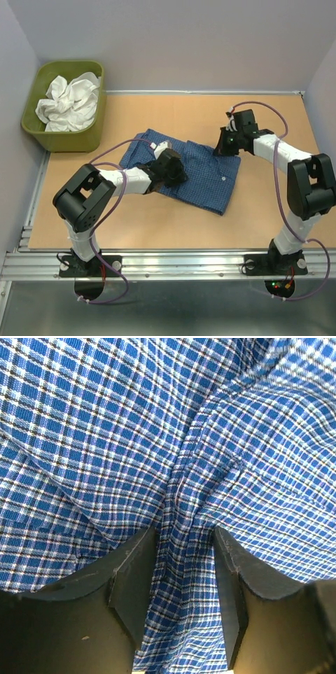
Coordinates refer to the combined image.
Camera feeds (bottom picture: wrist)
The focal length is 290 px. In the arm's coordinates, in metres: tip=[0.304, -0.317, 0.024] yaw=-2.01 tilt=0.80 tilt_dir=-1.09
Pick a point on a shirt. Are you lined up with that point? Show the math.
Shirt: at (273, 432)
Where the gripper would land, going straight down: (183, 533)
Error right in the picture ≈ 0.045 m
Error up in the picture ≈ 0.050 m
Picture right, in the arm's axes = (cos(yaw), sin(yaw)) = (cos(-2.01), sin(-2.01)) = (-0.425, -0.905)
Picture up, in the arm's axes = (-sin(yaw), cos(yaw)) = (0.905, -0.425)
Move = error right · picture right + error up · picture up = 0.045 · (-0.425, -0.905) + 0.050 · (0.905, -0.425) = (0.026, -0.062) m
Target = tip + move = (0.304, -0.317) + (0.026, -0.062) = (0.330, -0.379) m
Distance to move = √(0.026² + (-0.062)²) = 0.067 m
Lined up (within 0.02 m)? 0.067 ≥ 0.02, so no
